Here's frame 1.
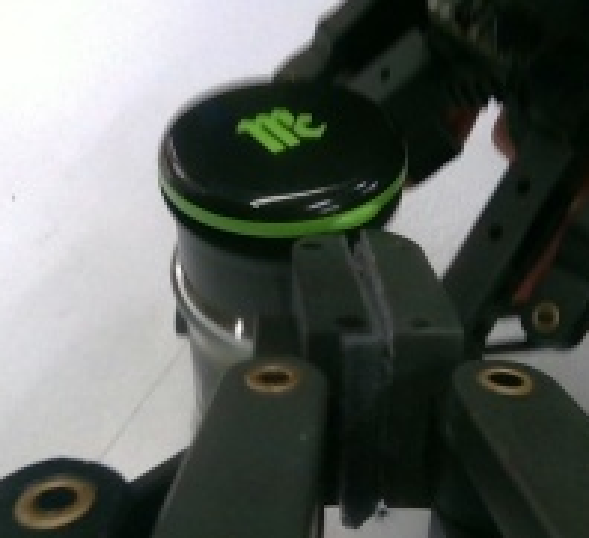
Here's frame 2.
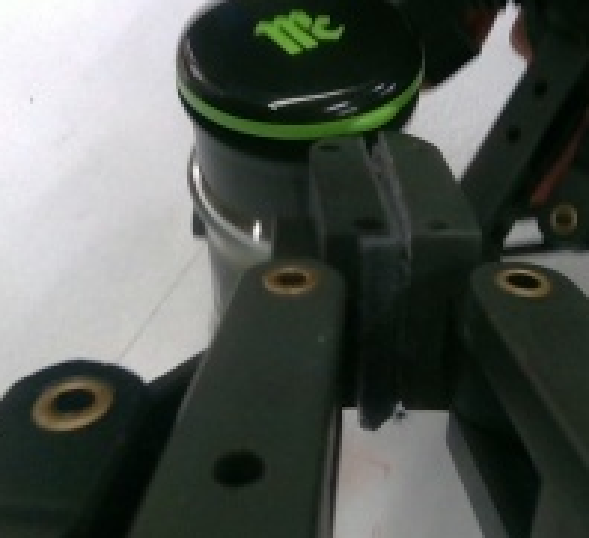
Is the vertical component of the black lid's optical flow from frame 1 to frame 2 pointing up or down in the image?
up
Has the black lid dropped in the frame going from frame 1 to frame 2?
no
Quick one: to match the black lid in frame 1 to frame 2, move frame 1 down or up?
up
